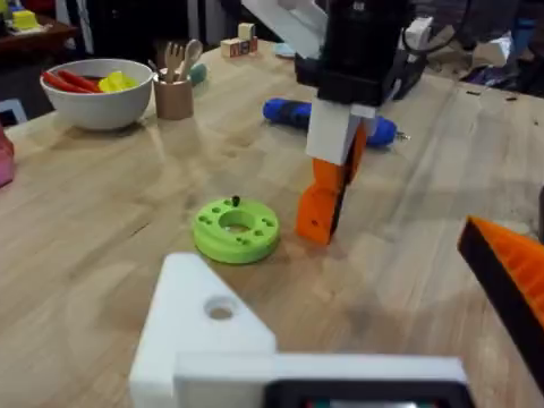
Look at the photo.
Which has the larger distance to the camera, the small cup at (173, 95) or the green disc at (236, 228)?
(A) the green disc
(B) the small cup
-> B
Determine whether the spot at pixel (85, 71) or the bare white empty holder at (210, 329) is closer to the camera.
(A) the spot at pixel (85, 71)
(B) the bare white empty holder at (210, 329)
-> B
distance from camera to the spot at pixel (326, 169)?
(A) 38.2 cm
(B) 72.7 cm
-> A
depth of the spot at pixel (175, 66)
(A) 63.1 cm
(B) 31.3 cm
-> A
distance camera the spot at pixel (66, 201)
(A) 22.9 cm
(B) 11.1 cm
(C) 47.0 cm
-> C
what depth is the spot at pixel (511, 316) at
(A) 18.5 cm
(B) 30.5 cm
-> A
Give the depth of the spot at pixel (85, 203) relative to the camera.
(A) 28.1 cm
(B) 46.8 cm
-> B
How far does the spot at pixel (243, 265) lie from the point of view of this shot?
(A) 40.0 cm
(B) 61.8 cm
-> A
